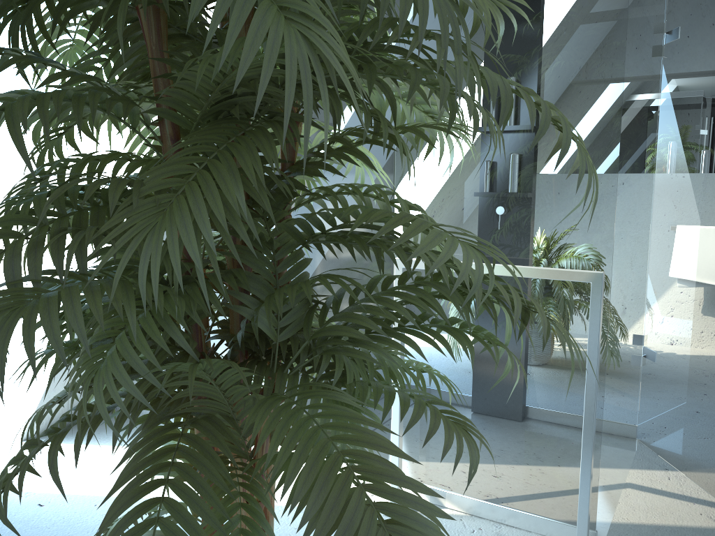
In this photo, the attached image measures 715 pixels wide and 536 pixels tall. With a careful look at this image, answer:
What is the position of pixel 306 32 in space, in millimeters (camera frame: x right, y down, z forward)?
(-43, -199, 524)

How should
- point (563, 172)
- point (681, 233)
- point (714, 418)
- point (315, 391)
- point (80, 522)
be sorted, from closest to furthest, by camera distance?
1. point (315, 391)
2. point (563, 172)
3. point (80, 522)
4. point (714, 418)
5. point (681, 233)

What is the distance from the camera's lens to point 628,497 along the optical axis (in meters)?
2.21

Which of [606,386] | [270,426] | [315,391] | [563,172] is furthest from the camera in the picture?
[606,386]

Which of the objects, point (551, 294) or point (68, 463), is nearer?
point (551, 294)

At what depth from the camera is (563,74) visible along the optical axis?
5.87 feet

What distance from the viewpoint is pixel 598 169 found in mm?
1768

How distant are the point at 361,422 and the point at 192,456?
0.25 metres

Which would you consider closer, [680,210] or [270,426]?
[270,426]

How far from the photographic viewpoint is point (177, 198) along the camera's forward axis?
0.66 m

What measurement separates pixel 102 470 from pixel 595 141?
210 centimetres

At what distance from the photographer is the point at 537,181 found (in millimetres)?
1857

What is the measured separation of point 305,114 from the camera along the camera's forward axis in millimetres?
507

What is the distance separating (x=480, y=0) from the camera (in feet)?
3.38

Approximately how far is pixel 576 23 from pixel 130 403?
156cm

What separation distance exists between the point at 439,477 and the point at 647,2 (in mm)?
2071

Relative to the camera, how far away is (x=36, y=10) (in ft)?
2.92

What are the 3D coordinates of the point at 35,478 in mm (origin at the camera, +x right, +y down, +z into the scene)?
(-1193, 781, 2297)

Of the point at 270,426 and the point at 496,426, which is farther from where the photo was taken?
the point at 496,426

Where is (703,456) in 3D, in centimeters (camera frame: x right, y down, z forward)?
(127, 69, 227)

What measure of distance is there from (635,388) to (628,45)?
147 cm

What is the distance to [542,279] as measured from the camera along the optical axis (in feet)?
6.16

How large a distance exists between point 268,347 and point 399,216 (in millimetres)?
372
